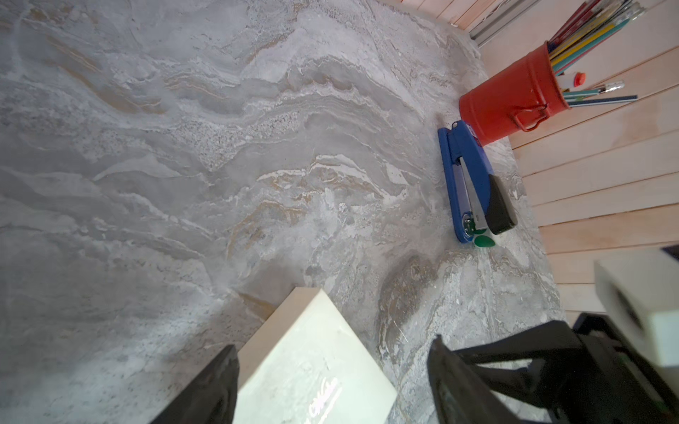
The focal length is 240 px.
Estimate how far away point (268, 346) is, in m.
0.13
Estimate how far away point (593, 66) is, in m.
0.45
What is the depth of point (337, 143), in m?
0.23
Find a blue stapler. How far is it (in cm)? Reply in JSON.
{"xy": [482, 208], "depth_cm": 29.4}
